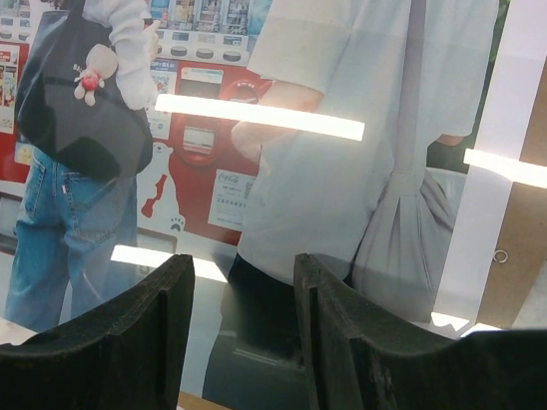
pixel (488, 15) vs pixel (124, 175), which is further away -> pixel (124, 175)
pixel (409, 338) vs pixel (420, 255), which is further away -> pixel (420, 255)
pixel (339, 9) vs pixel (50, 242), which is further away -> pixel (50, 242)
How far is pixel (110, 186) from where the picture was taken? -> ~183 mm
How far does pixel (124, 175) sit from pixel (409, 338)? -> ~149 mm
